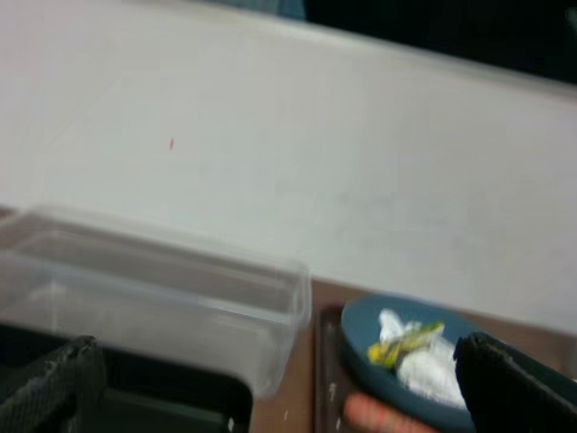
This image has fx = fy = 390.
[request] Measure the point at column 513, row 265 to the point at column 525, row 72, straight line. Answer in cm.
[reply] about 30.0 centimeters
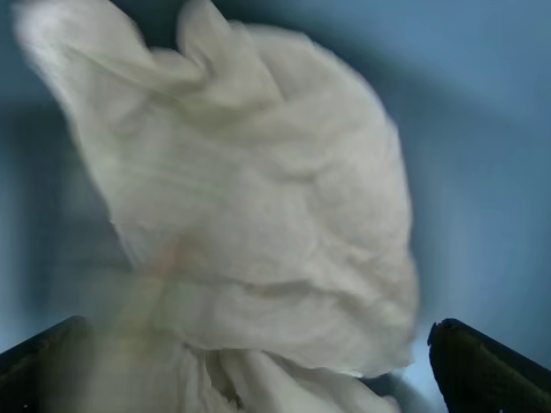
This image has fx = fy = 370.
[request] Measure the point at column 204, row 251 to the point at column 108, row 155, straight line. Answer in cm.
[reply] about 3.8 centimeters
